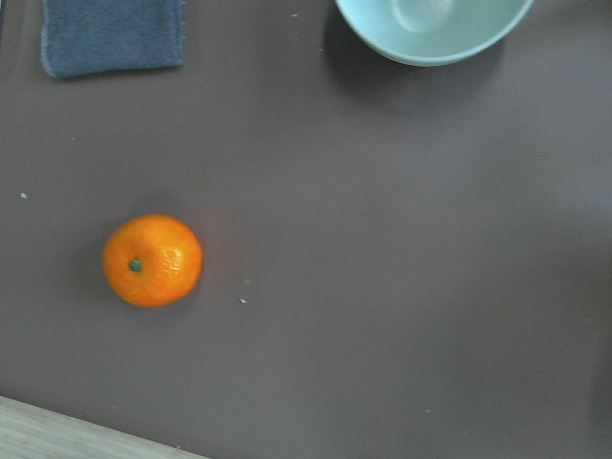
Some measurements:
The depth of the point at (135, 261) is 32.6 cm.
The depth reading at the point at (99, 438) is 36.8 cm.
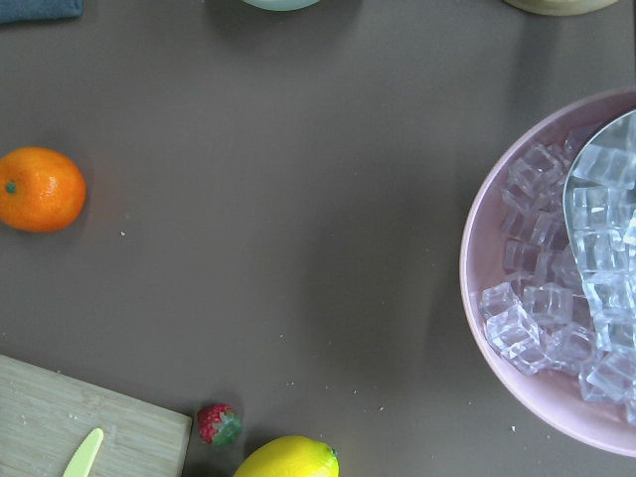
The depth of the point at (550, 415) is 25.8 cm.
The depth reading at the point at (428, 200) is 36.1 cm.
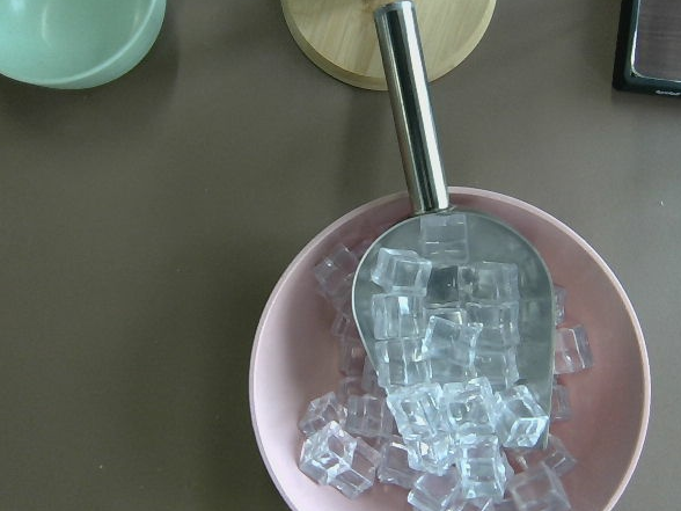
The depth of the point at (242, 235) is 37.7 cm.
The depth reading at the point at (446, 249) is 27.7 cm.
